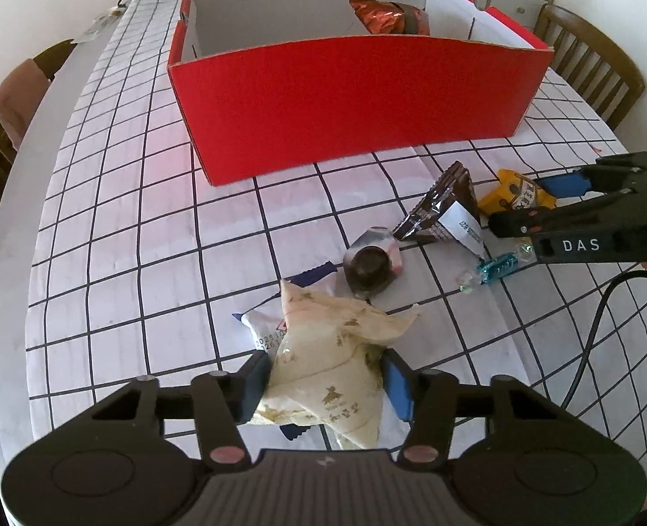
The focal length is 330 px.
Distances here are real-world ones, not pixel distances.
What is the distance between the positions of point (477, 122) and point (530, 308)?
154 millimetres

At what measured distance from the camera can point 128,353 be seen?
0.573 ft

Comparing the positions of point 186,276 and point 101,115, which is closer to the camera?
point 186,276

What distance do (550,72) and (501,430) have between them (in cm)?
52.6

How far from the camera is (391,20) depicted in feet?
0.717

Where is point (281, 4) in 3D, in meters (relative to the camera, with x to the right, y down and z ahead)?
(-0.045, -0.278, 0.271)

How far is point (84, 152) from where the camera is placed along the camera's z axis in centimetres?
26.0

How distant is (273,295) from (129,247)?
0.115m

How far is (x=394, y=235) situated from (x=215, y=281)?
116 mm

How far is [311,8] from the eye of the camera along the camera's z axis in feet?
0.932

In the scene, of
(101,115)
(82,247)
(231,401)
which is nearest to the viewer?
(231,401)

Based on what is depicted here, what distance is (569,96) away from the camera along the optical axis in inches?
12.51

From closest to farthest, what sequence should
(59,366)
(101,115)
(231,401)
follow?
1. (231,401)
2. (59,366)
3. (101,115)

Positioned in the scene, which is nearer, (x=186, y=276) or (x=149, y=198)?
(x=186, y=276)

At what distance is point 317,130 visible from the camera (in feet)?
0.681

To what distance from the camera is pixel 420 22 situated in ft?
0.731

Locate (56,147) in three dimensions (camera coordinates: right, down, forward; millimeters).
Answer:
(-308, -139, 271)

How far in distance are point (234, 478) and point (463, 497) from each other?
42mm

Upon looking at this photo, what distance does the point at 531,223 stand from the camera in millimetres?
163

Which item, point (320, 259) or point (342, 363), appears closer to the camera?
point (342, 363)

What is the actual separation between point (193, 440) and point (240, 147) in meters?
0.181

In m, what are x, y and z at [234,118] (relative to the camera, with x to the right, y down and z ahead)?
(-0.053, -0.086, 0.178)

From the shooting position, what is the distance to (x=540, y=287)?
19.5cm
